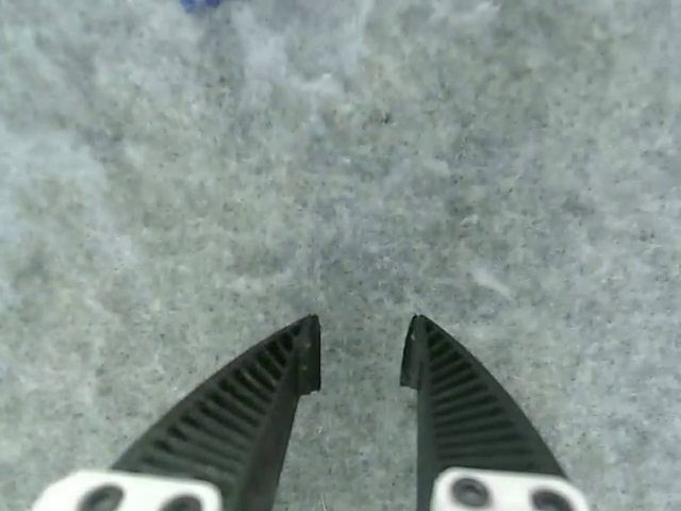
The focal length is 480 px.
1. Guess how far the surface at (637,312) is from the lens. Tell me briefly.
Maybe 15.5 centimetres.
2. Is the surface at (122,396) out past 10 centimetres from the camera? Answer yes or no.
Yes
3. I want to know how far the surface at (664,215) is from the camera. Answer in a sentence.
That's 15.5 centimetres.
4. What's farther from the viewpoint: the surface at (526,181) or the surface at (29,227)? Answer in a sentence.
The surface at (526,181) is further.
5. Has the surface at (546,62) got more than 30 centimetres of space between it and the camera? Answer yes or no.
No
6. Range to the surface at (168,215)? Answer in a sentence.
I'd say 13.2 centimetres.
